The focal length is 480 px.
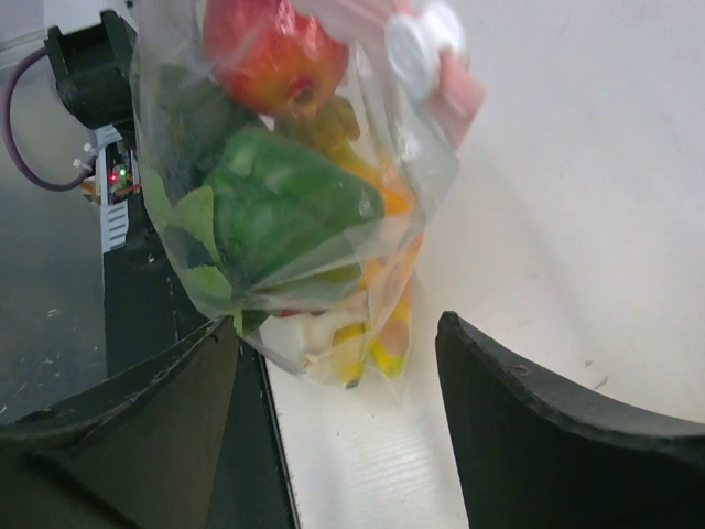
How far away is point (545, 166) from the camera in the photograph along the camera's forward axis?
0.428 m

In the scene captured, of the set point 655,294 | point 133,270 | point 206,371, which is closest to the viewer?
point 206,371

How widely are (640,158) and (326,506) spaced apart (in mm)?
386

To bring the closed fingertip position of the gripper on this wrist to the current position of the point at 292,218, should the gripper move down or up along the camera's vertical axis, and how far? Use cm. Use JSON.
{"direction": "up", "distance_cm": 3.5}

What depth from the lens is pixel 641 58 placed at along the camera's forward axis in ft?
1.550

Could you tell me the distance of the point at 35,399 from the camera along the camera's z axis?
38.8cm

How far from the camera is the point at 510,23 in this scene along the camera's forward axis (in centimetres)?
52.1

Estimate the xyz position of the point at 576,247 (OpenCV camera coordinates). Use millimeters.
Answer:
(181, -14, 388)

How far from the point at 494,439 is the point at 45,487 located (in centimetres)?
7.6

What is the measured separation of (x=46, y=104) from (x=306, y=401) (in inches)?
19.73

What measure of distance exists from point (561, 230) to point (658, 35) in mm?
259

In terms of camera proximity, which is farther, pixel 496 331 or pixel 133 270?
pixel 133 270

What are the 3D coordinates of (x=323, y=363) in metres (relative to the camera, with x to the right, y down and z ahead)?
(-0.017, 0.057, 0.273)

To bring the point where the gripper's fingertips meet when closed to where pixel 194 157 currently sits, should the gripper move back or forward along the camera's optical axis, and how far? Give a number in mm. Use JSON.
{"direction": "forward", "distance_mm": 43}

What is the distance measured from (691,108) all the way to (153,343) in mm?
521

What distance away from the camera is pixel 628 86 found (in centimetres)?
45.9

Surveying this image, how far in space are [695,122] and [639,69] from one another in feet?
0.255

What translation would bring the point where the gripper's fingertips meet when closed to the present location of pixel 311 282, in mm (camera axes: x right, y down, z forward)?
(-11, -12, 32)

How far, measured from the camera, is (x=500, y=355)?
0.109 m

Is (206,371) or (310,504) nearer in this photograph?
(206,371)

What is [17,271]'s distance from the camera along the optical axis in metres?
0.456

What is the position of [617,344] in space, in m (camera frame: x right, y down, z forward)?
(0.192, 0.058, 0.348)

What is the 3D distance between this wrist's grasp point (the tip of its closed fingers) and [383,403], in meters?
0.220

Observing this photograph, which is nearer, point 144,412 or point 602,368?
point 144,412

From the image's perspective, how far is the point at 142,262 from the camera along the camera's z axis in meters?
0.435

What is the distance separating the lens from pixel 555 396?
0.084 m

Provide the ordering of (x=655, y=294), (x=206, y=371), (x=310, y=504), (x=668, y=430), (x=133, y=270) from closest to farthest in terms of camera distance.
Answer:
1. (x=668, y=430)
2. (x=206, y=371)
3. (x=310, y=504)
4. (x=655, y=294)
5. (x=133, y=270)
